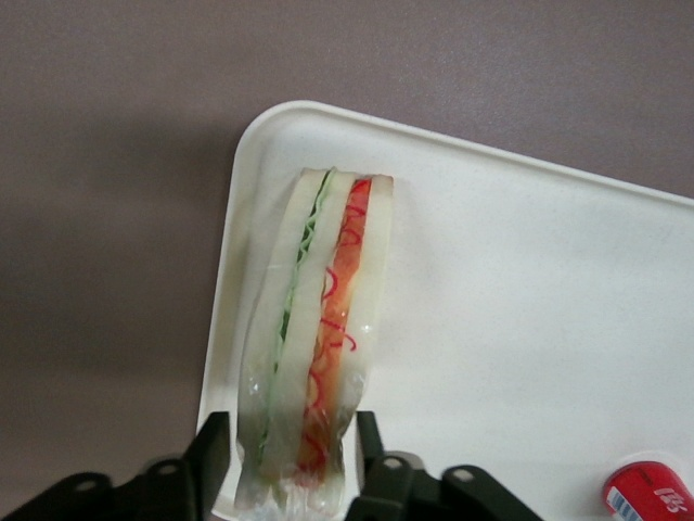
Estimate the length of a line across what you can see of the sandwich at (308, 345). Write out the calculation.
Real size ≈ 4.7 cm
Edges: (247, 337), (371, 355)
Size in the image = √((371 - 247)² + (355 - 337)²) = 125 px
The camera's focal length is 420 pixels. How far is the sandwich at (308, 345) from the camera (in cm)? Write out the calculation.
Distance from the camera = focal length × real size / size in the image = 420 × 4.7 / 125 = 15.8 cm
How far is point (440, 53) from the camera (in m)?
0.202
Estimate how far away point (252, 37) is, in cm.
19.8
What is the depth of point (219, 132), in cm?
21.1
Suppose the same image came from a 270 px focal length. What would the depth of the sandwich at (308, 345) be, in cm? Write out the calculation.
Distance from the camera = focal length × real size / size in the image = 270 × 4.7 / 125 = 10.2 cm
